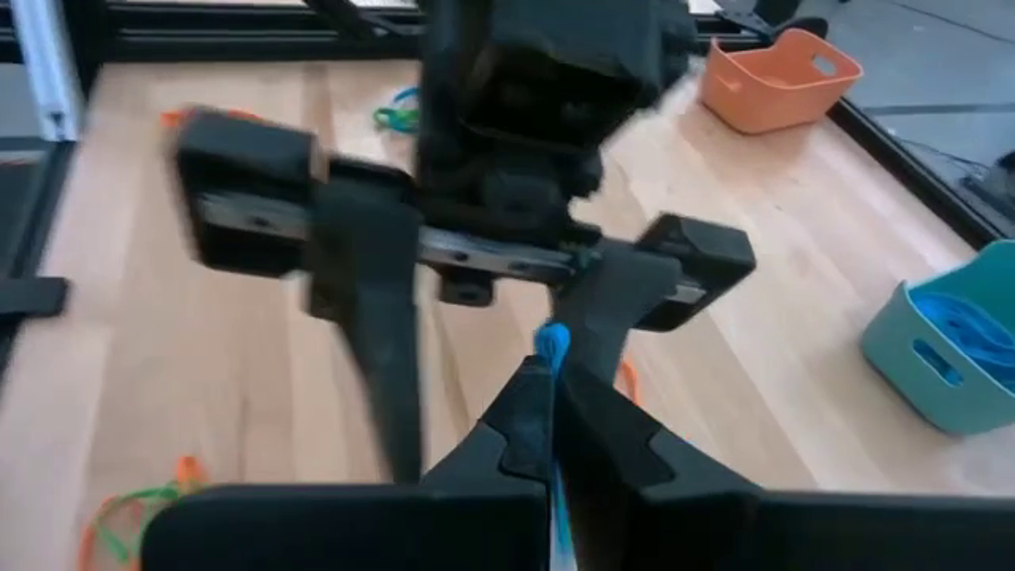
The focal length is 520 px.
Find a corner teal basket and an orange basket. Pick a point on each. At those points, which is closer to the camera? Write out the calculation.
Corner teal basket: at (968, 403), depth ≈ 30.5 cm
Orange basket: at (773, 88), depth ≈ 48.2 cm
Comparison: 30.5 < 48.2
Answer: corner teal basket
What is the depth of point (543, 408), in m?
0.079
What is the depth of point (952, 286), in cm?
38.4
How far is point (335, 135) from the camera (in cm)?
42.7
